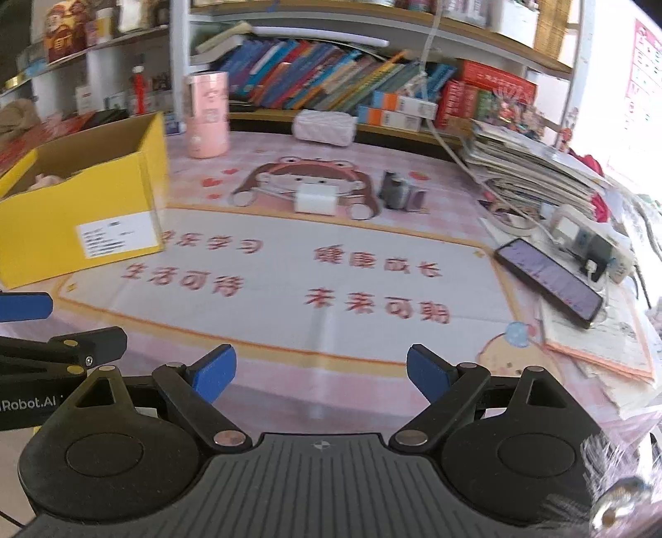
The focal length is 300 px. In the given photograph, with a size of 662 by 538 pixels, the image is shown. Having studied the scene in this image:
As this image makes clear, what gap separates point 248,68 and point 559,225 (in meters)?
0.747

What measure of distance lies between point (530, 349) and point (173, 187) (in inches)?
20.16

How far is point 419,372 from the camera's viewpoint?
115 millimetres

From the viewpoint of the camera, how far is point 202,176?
18.01 inches

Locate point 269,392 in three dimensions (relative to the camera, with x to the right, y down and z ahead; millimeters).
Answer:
(-35, 83, 207)

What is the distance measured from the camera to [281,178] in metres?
0.461

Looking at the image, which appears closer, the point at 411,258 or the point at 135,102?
the point at 411,258

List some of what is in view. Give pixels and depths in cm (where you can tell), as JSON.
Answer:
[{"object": "power strip", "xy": [621, 260]}, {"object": "white charger", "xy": [316, 198], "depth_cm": 37.1}, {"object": "black phone", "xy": [550, 277], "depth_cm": 30.3}, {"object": "notebook", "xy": [600, 343]}, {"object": "pink cylinder", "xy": [207, 120], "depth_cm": 47.3}, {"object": "white pouch", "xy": [325, 128], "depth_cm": 56.7}]

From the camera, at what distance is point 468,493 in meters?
0.038

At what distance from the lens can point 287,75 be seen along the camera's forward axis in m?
0.634

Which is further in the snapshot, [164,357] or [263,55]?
[263,55]

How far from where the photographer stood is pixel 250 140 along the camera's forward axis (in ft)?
1.997

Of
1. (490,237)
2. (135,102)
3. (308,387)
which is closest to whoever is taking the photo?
(308,387)

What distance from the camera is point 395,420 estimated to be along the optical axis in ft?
0.643

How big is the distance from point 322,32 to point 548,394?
2.458 feet

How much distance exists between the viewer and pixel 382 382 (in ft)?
0.716

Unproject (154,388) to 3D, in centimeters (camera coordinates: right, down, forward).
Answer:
(-4.8, 3.3, 7.6)

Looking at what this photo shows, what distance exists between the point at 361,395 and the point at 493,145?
0.466m
